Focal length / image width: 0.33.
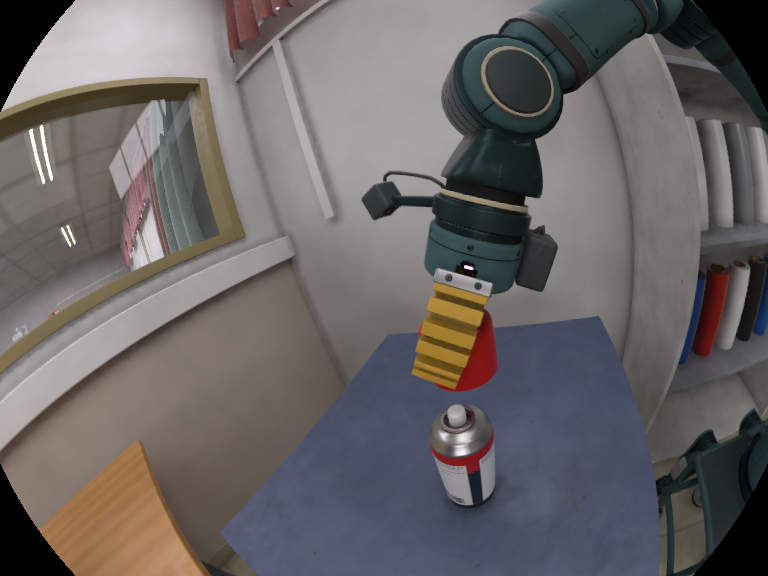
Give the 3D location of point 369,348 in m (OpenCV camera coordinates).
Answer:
(-0.074, 0.307, 1.265)

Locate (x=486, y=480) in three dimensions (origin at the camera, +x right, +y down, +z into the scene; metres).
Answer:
(0.110, 0.206, 0.202)

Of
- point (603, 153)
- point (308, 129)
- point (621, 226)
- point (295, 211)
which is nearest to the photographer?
point (603, 153)

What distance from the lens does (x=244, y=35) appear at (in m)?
0.67

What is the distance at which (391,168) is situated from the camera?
2.777ft

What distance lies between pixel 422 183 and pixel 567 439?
825 mm

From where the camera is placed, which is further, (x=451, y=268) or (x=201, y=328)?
(x=201, y=328)

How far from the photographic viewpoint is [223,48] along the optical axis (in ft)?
2.58

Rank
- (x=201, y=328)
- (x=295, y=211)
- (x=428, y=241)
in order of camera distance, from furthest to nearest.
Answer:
(x=295, y=211), (x=201, y=328), (x=428, y=241)

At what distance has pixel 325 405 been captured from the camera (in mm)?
1301

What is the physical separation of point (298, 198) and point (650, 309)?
4.728ft

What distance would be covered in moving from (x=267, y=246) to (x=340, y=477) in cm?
100.9

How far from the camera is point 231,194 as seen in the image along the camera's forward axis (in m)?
0.95

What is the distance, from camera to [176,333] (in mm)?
702

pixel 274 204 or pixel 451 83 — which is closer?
pixel 451 83

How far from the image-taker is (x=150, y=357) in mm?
595

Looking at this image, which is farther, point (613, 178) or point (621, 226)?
point (621, 226)

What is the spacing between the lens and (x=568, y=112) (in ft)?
1.65

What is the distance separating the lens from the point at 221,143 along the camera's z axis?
0.90m

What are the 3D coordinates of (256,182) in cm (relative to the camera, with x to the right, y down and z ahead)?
(-63.5, -52.5, 108.3)

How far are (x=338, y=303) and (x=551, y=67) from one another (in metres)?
1.21

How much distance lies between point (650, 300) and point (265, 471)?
164.9cm

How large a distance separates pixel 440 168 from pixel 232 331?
1012 millimetres
